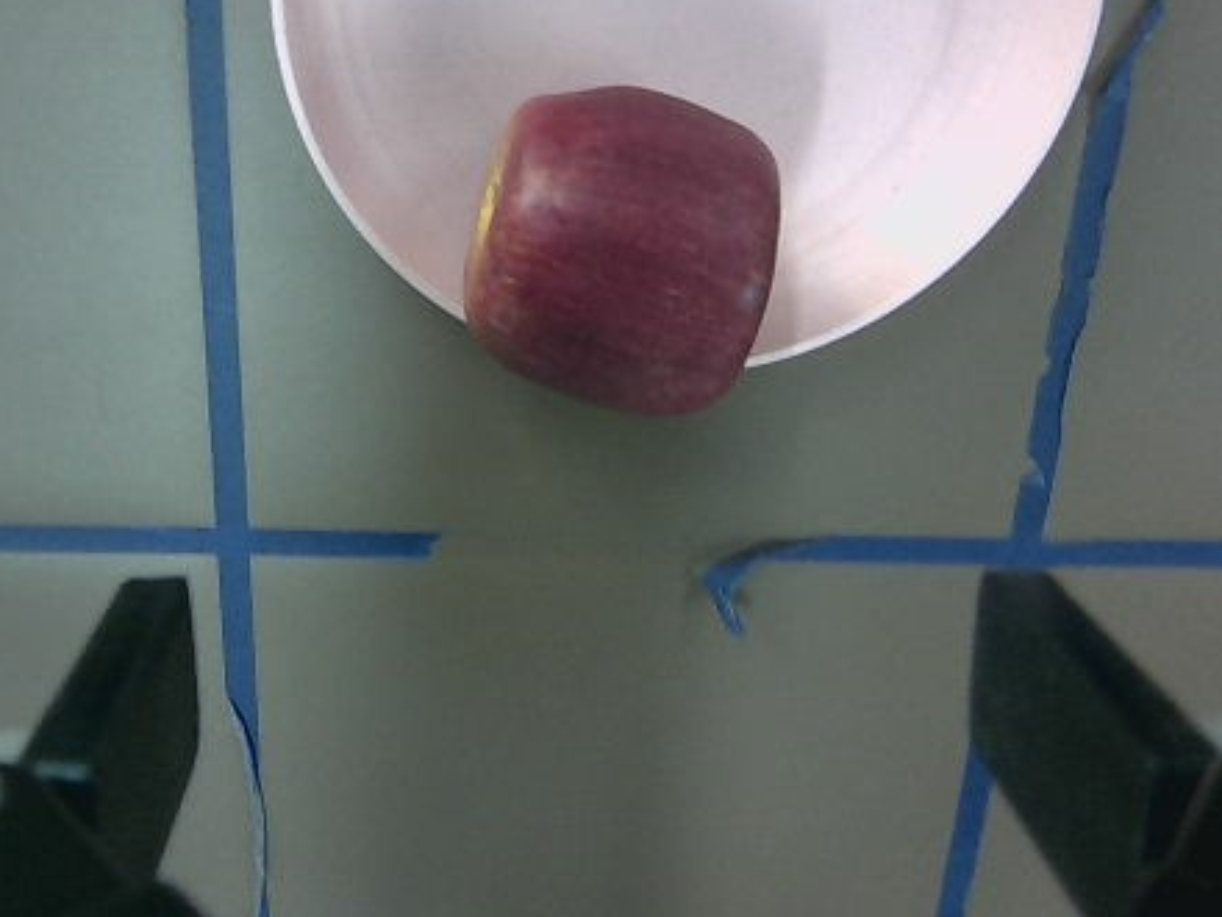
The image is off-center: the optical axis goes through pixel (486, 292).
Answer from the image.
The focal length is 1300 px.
Question: Could you estimate the x, y, z coordinates of the dark red apple relative to the camera? I'd like them in inches, and the axes are x right, y down, z forward.
Answer: (1.2, -0.6, 10.9)

